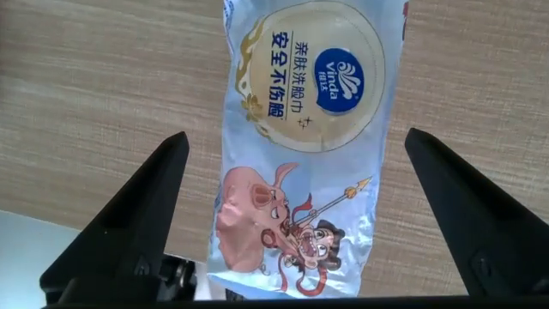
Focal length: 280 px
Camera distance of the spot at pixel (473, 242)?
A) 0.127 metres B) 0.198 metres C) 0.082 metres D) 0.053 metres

C

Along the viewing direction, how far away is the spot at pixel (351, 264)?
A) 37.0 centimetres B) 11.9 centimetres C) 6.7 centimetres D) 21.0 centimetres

B

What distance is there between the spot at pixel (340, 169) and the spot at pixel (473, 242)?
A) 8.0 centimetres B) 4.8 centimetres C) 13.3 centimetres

B

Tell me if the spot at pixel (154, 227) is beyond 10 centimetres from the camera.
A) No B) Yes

A

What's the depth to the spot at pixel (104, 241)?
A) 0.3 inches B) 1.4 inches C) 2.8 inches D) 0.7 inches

C

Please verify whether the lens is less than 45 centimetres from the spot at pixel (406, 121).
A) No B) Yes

B

